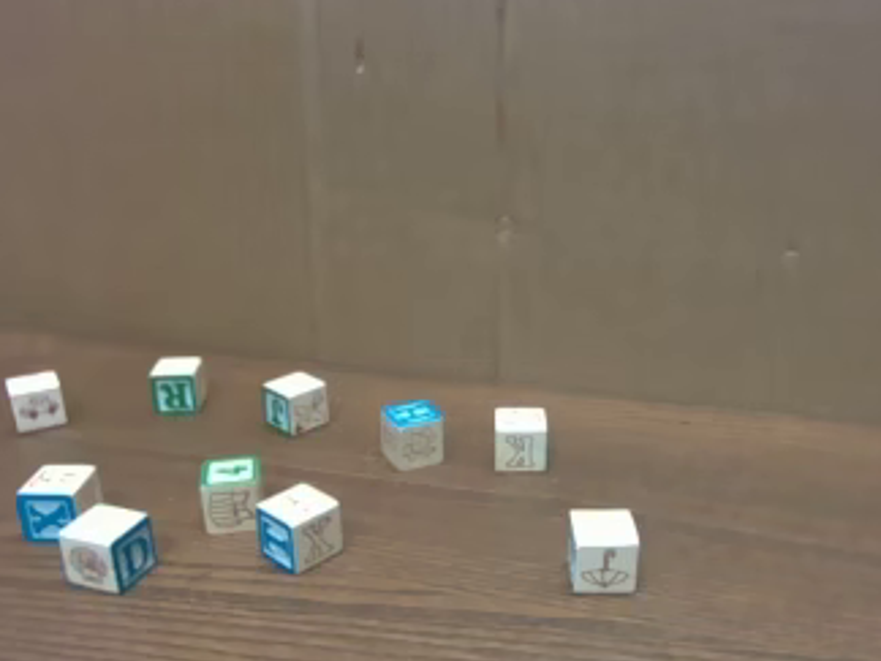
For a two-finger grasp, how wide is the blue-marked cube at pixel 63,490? 0.038 m
